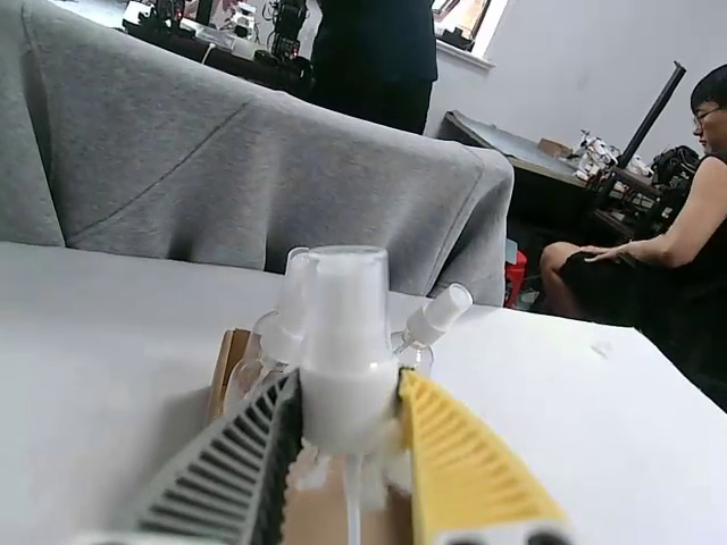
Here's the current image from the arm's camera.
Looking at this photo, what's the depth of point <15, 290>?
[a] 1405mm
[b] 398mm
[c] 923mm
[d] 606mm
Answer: b
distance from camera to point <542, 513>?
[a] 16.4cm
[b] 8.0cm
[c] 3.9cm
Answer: b
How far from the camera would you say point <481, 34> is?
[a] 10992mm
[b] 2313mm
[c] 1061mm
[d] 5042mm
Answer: b
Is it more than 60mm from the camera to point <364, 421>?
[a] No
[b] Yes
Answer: b
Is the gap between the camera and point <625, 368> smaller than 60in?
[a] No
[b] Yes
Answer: b
